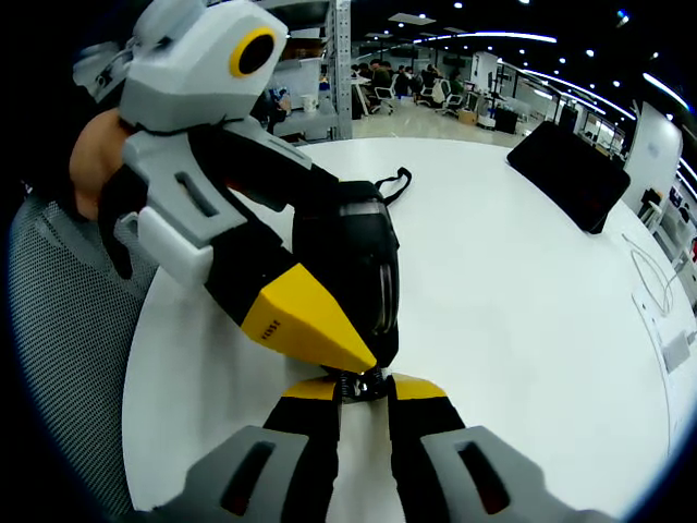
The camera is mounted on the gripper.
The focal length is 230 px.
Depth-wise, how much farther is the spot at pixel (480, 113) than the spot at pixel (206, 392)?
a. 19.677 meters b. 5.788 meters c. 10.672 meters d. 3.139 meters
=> d. 3.139 meters
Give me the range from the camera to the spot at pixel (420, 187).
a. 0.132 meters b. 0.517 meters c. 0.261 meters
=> c. 0.261 meters
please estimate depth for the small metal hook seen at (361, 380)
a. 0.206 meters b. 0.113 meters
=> b. 0.113 meters
